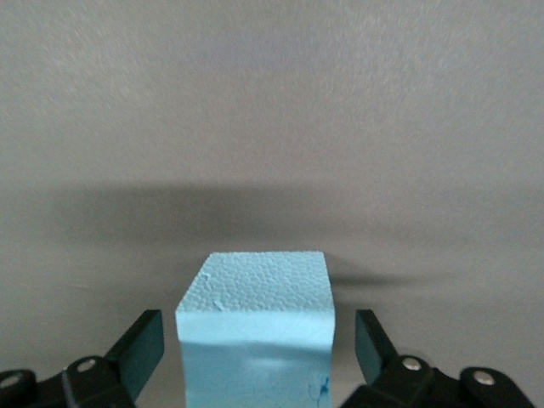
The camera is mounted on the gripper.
(1) farther from camera: the spot at pixel x=464, y=172 or the blue cube located at x=257, y=328?
Solution: the spot at pixel x=464, y=172
(2) Which lies at a shorter distance from the camera: the spot at pixel x=259, y=206 or the spot at pixel x=263, y=310?
Solution: the spot at pixel x=263, y=310
(3) Compare the spot at pixel x=252, y=364 with the spot at pixel x=110, y=91: which one is closer to the camera?
Solution: the spot at pixel x=252, y=364
(4) Guess how far the spot at pixel x=164, y=98 is from the lens. Give it in cm.
Solution: 16.1 cm
(5) What distance is the spot at pixel x=135, y=66 from the camera at in cm?
Solution: 15.8 cm
(6) dist the blue cube located at x=257, y=328 to the spot at pixel x=164, y=98 in cm?
Solution: 11.6 cm
